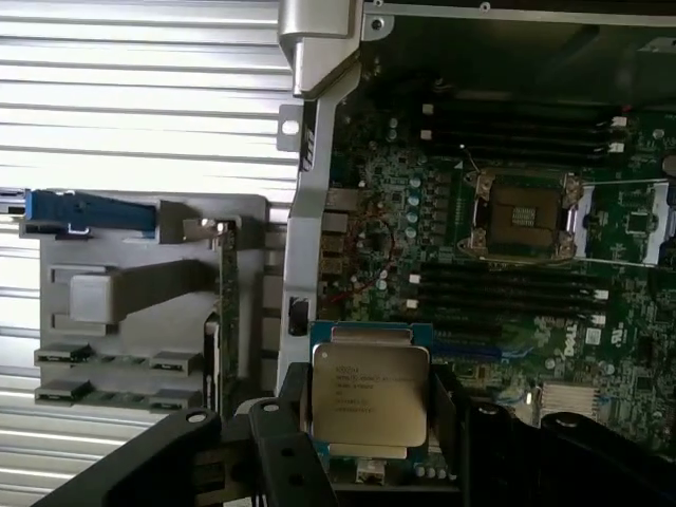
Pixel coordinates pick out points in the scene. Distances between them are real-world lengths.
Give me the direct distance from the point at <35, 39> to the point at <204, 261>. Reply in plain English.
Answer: Roughly 0.264 meters.
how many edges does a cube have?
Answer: 12 edges
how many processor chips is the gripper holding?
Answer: just one
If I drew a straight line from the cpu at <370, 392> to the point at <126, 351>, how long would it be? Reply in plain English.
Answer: Around 0.333 meters.
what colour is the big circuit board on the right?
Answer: The circuit board is green.
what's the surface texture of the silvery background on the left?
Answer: parallel horizontal ridges
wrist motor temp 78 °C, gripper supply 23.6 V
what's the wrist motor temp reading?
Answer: The wrist motor is at 78 °C.
